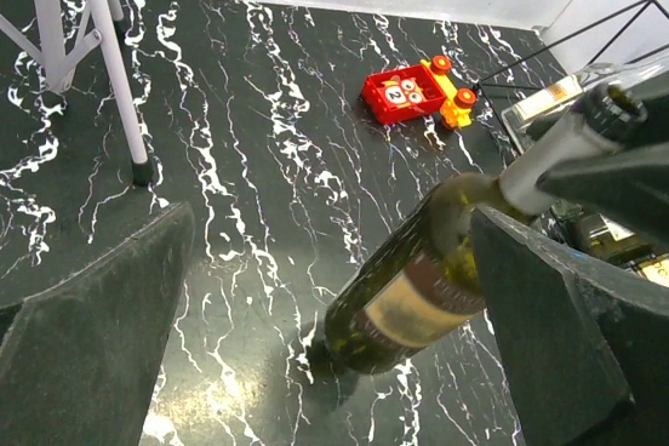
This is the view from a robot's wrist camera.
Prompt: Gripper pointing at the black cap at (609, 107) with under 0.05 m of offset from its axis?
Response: no

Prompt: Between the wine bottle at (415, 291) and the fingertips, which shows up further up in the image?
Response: the fingertips

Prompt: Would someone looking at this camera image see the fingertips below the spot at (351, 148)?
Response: yes

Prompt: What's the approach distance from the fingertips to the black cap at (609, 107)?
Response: 0.062 m

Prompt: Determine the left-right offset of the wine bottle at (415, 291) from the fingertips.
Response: right: 0.049 m

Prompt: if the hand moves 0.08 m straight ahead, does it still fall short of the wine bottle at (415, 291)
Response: no

